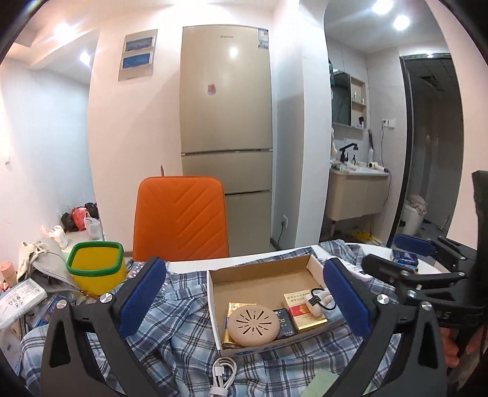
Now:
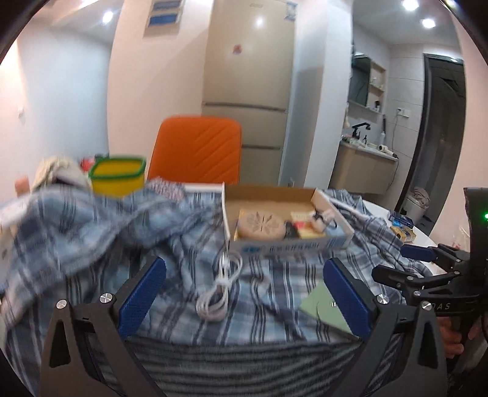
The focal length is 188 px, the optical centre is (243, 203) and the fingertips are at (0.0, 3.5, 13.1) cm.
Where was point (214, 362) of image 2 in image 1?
out of view
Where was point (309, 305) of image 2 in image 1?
[307, 396]
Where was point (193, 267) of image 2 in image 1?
[187, 374]
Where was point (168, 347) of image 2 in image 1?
out of view
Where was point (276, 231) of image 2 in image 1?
[269, 330]
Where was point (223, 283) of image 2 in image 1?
[219, 393]
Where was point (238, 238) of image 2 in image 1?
[229, 341]
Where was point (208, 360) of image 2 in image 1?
out of view
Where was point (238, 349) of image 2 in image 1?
out of view
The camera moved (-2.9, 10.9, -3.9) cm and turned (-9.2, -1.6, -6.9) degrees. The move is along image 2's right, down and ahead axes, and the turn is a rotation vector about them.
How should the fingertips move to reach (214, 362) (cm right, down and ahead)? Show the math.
Match in image 1: out of view, so can't triangulate
Depth by eye: about 12.0 cm
Right of the camera: about -2.6 cm
Down from the camera: about 14.1 cm
Offset = (right, down, depth) - fingertips = (-2.6, 14.1, 12.0) - (0.0, 3.5, 13.1) = (-2.6, 10.6, -1.1) cm
Between the fingers? no
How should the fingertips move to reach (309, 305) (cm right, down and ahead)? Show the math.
Match in image 1: (307, 396)
Lens distortion: too large to triangulate
Depth by eye: about 21.2 cm
Right of the camera: about 8.8 cm
Down from the camera: about 13.5 cm
Offset = (right, down, depth) - fingertips = (8.8, 13.5, 21.2) - (0.0, 3.5, 13.1) = (8.8, 10.0, 8.1) cm
Between the fingers? no
